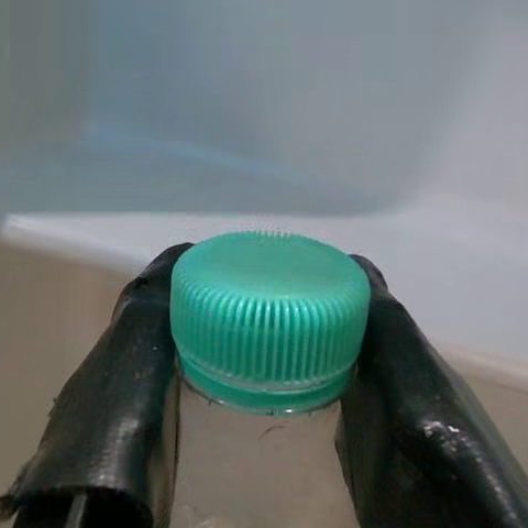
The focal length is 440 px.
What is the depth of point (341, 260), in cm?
7.4
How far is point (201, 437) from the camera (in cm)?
7.0
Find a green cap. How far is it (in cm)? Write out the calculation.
Location: (268, 307)
Endpoints: (171, 318), (364, 327)
Size in the image = sqrt((364 - 171)^2 + (327 - 318)^2) = 193 px
Real size ≈ 2.8 cm
Depth = focal length * real size / size in the image = 440 * 2.8 / 193 = 6.4 cm
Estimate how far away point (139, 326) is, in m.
0.06
